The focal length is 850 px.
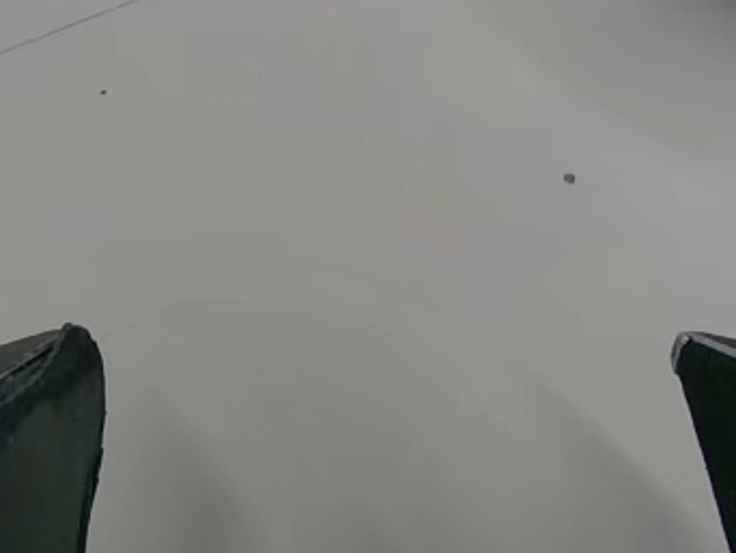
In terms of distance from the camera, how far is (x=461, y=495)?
14.5cm

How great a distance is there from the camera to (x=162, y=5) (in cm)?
23.4

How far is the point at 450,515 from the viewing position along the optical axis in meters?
0.14

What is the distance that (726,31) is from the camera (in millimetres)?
238

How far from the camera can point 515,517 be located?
0.14 metres

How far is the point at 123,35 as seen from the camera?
22.6 cm

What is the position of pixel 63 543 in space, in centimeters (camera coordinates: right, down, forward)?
(-2.9, 2.5, 7.7)

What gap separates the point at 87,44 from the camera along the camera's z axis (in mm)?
223

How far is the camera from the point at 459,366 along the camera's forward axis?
16.3cm

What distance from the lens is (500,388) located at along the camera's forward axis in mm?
159
